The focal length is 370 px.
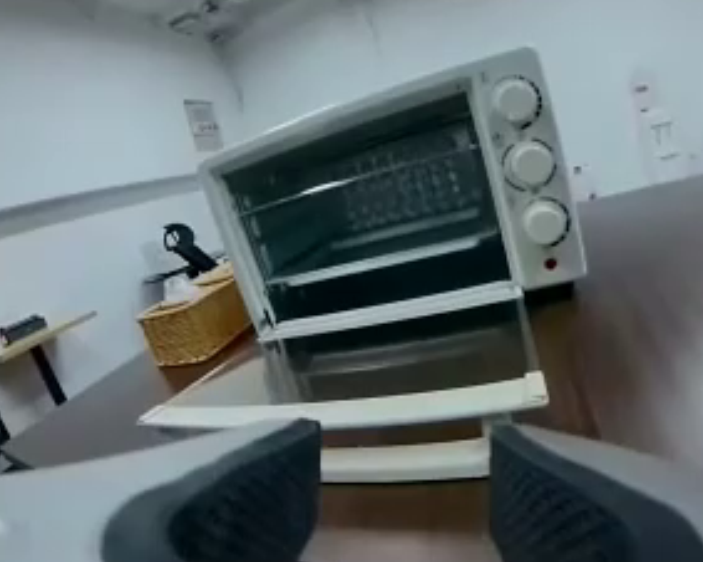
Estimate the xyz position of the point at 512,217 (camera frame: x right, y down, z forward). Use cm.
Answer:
(16.2, -6.3, 35.1)

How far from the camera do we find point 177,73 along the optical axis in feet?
10.710

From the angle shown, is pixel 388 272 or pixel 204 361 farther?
pixel 204 361

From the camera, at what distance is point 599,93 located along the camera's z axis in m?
2.811

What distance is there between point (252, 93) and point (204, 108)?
28.00 inches

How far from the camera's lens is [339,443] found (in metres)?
0.289

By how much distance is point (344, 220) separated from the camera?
67.7 cm

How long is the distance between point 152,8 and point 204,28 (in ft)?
2.482

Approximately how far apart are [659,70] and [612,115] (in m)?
0.682

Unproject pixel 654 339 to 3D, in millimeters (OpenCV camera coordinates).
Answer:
(245, 54, 249)

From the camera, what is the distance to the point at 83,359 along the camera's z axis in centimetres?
236.9

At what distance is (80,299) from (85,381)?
1.837ft

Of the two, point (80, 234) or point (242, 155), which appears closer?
point (242, 155)

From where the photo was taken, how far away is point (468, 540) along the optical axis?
6.79 inches

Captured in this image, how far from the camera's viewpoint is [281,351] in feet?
1.638

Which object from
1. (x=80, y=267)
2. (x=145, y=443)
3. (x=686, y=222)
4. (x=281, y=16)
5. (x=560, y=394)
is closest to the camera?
(x=560, y=394)

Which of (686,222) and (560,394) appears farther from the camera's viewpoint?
(686,222)

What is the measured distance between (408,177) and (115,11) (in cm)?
364.0

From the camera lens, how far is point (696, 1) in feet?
6.871

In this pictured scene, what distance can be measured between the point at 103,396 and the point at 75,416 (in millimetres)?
56

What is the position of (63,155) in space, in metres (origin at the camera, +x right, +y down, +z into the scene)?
(-2.060, -0.822, 2.272)

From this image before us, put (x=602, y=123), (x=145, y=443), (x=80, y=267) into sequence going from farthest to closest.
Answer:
(x=602, y=123)
(x=80, y=267)
(x=145, y=443)

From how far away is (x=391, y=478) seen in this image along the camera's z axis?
228mm
